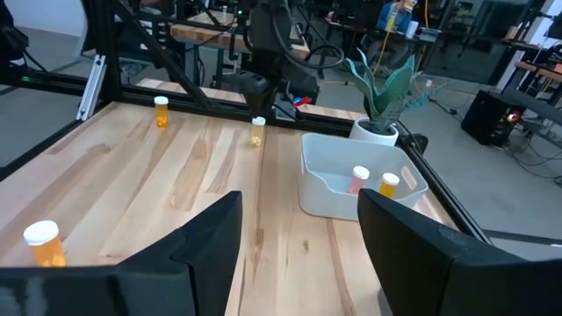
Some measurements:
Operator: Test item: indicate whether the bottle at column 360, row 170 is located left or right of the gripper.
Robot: right
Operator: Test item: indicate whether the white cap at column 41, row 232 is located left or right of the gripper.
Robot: left
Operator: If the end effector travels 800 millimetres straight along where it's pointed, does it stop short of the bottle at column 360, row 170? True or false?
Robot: false
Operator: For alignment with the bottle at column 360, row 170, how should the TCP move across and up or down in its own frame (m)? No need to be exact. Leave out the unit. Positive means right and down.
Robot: (0.12, 0.13)
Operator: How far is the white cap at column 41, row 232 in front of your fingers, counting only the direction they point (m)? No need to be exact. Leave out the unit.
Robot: 0.14
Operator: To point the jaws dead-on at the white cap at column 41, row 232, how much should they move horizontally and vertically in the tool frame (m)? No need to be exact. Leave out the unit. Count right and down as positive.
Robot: (-0.24, 0.11)
